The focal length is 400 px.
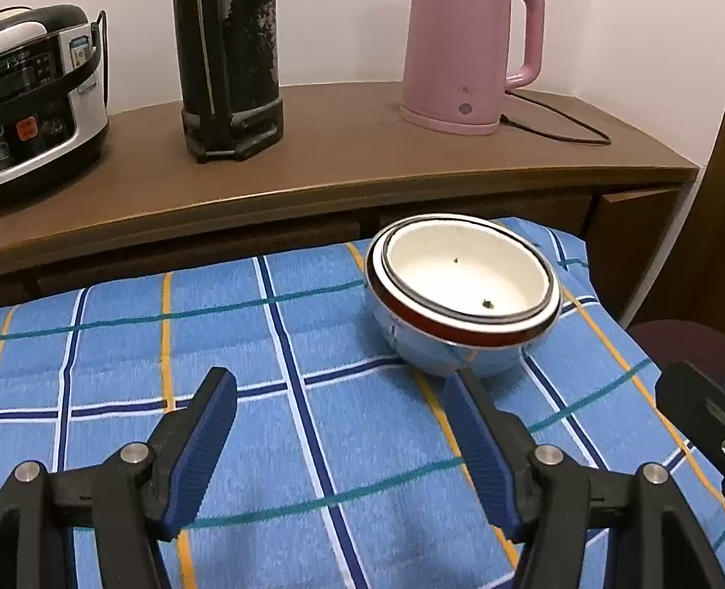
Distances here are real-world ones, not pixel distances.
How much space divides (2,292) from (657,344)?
0.817 metres

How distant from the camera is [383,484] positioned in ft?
0.635

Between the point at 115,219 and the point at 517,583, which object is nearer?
the point at 517,583

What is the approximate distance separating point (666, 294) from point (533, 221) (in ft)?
1.743

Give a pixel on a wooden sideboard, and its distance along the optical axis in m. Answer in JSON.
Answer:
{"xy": [335, 177], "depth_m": 0.344}

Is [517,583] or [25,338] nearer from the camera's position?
[517,583]

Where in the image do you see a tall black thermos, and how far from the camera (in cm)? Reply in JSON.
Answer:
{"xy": [226, 17], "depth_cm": 27.6}

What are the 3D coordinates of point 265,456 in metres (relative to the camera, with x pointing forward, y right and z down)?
(0.201, -0.052, 0.090)

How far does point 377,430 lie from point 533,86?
34.25 inches

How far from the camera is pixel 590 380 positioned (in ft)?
0.813

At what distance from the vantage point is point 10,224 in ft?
0.895

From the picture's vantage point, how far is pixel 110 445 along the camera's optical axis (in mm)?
188

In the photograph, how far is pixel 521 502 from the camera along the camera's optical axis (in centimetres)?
6.7

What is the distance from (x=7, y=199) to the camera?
0.935 ft

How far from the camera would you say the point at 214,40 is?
27.5cm

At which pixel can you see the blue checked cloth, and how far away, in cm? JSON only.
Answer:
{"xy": [271, 408], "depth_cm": 22.4}

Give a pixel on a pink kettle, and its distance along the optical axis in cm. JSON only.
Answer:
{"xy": [469, 49], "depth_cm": 39.5}

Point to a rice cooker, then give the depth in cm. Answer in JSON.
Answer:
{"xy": [20, 100], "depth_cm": 23.1}

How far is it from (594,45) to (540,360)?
875 mm

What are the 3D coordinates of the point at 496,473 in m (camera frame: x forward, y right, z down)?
(0.078, 0.030, 0.040)

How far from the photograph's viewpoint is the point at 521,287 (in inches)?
9.97

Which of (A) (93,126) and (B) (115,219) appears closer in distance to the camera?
(B) (115,219)
